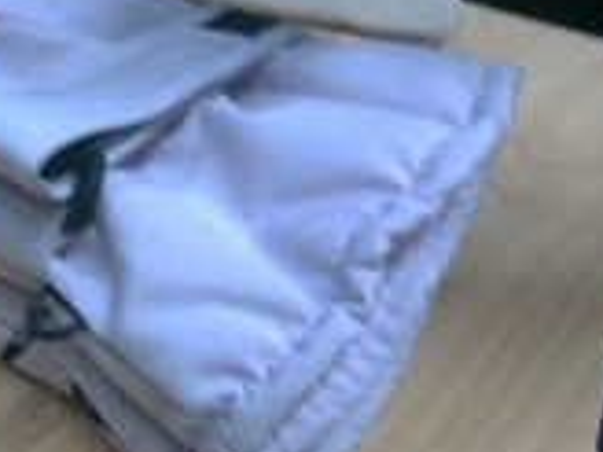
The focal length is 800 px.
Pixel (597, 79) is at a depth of 40 cm.
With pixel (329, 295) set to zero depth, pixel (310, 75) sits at 3 cm.
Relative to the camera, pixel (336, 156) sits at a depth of 15 cm.
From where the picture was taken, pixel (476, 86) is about 18 cm away.
